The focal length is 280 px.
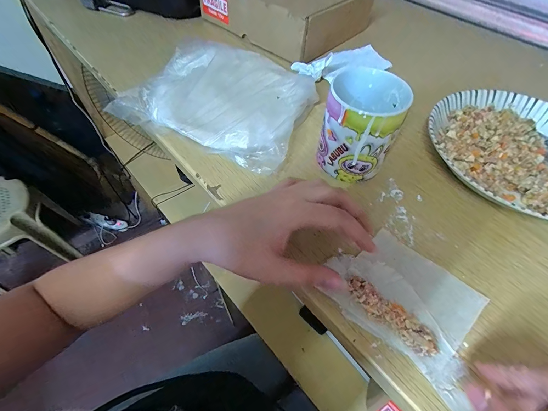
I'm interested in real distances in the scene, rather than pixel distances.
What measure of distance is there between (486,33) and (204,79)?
61.1cm

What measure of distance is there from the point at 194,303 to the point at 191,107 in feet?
3.477

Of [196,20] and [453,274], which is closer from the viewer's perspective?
[453,274]

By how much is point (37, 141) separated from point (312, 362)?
1.388 m

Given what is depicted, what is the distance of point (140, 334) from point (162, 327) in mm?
86

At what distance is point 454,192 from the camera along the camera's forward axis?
1.052 feet

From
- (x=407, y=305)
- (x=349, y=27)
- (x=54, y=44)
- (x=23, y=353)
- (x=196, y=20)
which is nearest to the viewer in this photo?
(x=407, y=305)

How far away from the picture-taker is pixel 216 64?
41.6 cm

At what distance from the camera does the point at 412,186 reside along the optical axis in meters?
0.324

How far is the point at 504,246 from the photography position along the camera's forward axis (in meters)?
0.280

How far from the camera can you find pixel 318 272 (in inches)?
8.91

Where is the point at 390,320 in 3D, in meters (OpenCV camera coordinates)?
(0.096, 0.095, 0.226)

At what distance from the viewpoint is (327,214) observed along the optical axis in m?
0.227

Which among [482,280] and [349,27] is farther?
[349,27]

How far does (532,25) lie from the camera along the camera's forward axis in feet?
2.983

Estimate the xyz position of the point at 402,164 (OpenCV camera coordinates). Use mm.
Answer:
(161, -51, 345)

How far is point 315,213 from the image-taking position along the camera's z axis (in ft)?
0.743

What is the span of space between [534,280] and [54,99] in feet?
5.102

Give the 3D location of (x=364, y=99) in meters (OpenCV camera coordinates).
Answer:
(0.105, -0.123, 0.321)

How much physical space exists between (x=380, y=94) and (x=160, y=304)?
4.074 ft

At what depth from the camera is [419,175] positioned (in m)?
0.336

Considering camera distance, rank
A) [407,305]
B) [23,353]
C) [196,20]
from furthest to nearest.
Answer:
1. [196,20]
2. [23,353]
3. [407,305]

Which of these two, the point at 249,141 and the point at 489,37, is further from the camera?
the point at 489,37
